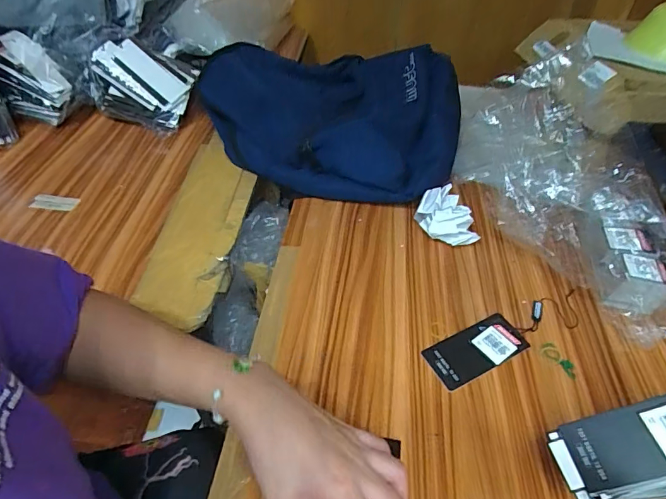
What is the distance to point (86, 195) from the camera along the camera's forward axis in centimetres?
61.6

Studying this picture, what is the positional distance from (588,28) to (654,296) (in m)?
0.49

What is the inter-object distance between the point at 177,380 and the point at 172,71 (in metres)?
0.58

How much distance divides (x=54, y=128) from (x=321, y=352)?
61.0 centimetres

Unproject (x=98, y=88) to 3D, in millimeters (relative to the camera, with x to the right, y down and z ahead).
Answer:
(-397, -274, 707)

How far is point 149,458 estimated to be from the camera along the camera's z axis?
46.6cm

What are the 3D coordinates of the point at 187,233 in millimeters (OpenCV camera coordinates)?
(-189, -22, 544)

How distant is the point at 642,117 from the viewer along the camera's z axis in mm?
561

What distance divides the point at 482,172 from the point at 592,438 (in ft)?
1.24

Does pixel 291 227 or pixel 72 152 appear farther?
pixel 72 152

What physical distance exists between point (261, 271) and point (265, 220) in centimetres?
6.9

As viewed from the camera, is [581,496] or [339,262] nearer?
[581,496]

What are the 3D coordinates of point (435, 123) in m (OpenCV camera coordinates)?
(0.157, -0.193, 0.645)

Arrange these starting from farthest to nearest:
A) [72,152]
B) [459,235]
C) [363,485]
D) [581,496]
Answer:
[72,152]
[459,235]
[581,496]
[363,485]

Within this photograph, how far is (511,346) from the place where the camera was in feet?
1.46

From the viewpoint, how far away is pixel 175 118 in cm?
69.9

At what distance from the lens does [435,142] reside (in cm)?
61.8

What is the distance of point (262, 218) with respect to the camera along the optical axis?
565 millimetres

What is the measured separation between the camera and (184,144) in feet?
2.33

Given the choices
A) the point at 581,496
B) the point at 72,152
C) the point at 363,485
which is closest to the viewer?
the point at 363,485

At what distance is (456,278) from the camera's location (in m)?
0.52

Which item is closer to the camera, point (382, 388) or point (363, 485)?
point (363, 485)

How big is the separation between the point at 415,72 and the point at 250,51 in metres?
0.30
